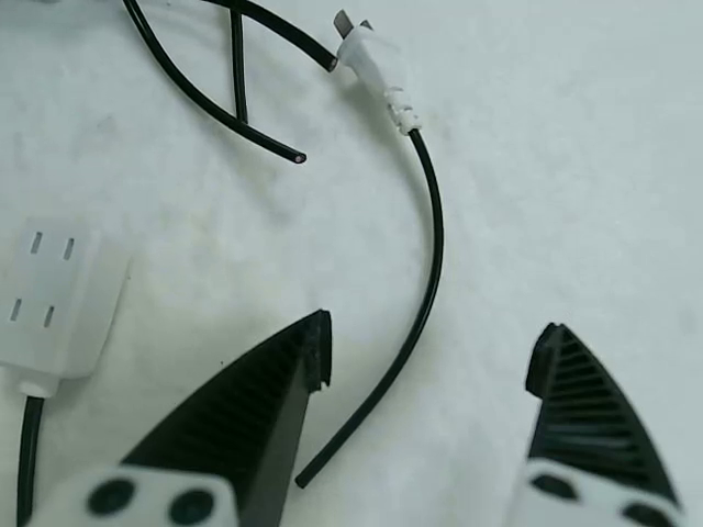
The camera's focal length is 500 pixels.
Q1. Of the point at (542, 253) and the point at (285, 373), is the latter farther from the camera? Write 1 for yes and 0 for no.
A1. 0

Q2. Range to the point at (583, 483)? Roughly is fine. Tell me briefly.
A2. About 79mm from the camera.

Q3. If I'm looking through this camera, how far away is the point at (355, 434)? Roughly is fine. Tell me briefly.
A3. 157mm.

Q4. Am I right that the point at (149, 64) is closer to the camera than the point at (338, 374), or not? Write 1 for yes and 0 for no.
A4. 0

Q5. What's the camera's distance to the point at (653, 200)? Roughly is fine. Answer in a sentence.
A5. That's 166mm.

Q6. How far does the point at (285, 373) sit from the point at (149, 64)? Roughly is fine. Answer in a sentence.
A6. My estimate is 154mm.

